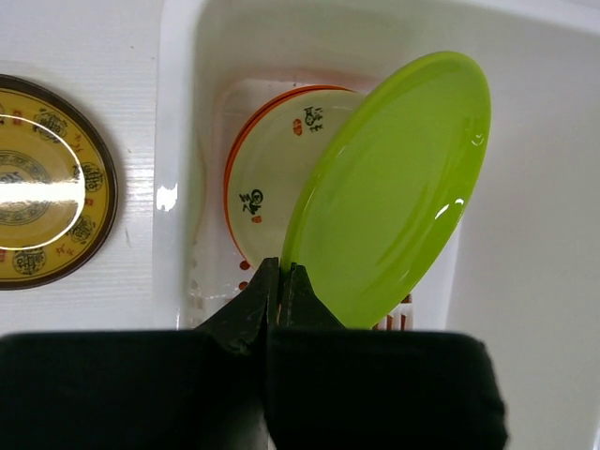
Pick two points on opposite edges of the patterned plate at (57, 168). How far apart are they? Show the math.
Actual size: about 13.3 cm
Edge pixels: (58, 97), (58, 278)
Apparent size = 278 - 97 = 181 px
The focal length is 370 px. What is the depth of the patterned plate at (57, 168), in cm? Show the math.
Depth = focal length * actual size / apparent size = 370 * 13.3 / 181 = 27.2 cm
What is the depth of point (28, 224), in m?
0.273
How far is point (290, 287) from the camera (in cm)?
11.0
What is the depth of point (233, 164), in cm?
24.9
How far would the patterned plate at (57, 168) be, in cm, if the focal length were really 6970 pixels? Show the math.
Depth = focal length * actual size / apparent size = 6970 * 13.3 / 181 = 512.2 cm
